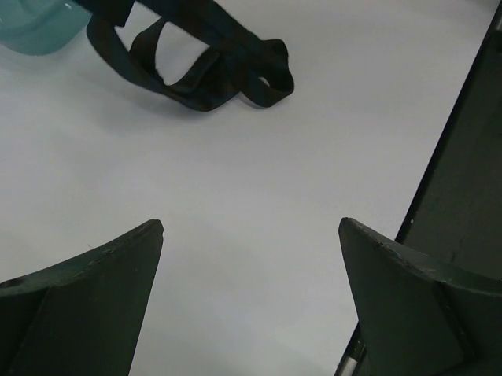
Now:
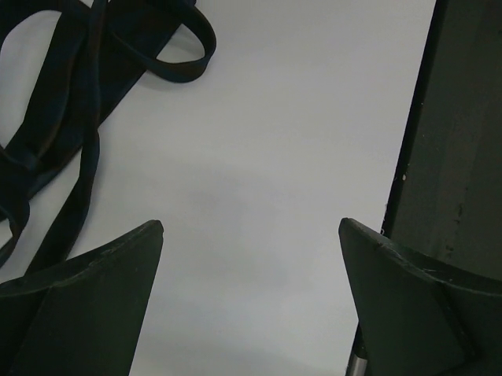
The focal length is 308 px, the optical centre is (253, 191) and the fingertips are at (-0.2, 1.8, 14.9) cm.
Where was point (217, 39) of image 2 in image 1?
[295, 86]
